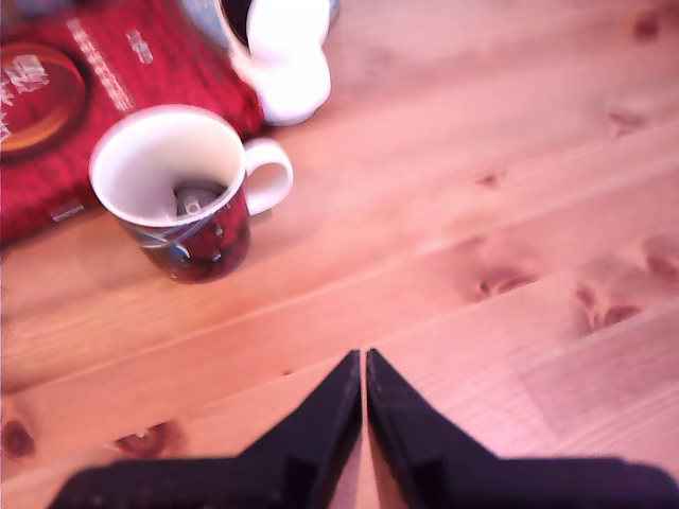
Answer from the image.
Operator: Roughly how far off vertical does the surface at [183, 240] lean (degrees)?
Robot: about 3°
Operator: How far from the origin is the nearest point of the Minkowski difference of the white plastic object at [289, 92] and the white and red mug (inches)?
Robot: about 2 inches
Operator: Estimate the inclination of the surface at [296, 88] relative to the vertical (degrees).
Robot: about 21°
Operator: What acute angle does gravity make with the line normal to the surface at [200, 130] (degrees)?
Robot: about 72°
